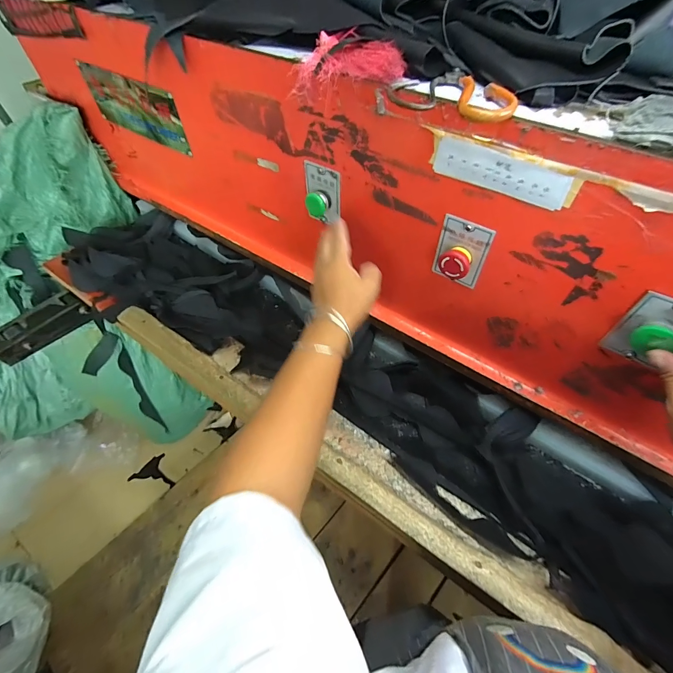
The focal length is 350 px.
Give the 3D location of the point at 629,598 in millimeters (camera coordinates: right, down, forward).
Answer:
(338, 299, 400)

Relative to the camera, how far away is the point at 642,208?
0.274m

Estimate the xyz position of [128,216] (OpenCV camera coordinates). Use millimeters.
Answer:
(-526, -309, 894)

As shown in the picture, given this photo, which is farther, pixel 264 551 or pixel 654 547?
pixel 654 547

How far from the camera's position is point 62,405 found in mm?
1412

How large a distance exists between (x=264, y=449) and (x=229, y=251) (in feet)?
1.703

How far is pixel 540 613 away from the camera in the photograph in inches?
15.10

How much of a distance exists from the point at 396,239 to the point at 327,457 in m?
0.316

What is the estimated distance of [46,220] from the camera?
821mm

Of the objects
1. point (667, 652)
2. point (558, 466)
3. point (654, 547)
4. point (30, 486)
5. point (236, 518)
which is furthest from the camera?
point (30, 486)

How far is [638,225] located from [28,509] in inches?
77.89

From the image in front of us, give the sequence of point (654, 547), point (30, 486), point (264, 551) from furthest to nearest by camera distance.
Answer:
point (30, 486) → point (654, 547) → point (264, 551)

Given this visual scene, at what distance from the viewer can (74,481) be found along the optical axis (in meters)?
1.475

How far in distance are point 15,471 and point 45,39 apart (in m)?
1.500

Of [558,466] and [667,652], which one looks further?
[558,466]

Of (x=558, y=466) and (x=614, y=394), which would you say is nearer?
(x=614, y=394)

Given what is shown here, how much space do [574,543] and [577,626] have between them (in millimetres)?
87

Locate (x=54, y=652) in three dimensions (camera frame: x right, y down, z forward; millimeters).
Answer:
(-826, 927, 1116)

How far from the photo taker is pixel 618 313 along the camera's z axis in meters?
0.350

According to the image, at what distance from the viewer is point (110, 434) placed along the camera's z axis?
1.570m

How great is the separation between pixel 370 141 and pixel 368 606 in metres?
1.314

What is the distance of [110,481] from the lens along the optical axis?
58.66 inches

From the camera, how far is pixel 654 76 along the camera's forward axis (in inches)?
12.17
